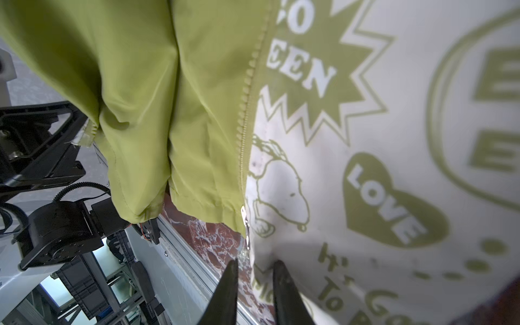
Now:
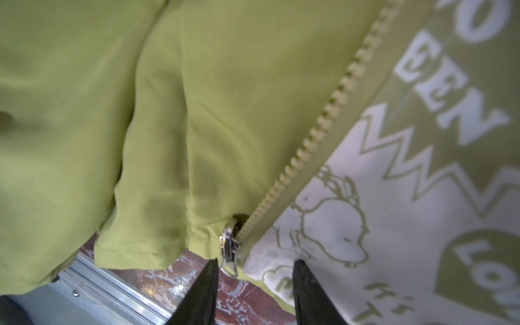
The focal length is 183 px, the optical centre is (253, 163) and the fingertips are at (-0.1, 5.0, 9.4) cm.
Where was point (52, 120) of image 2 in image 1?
[139, 121]
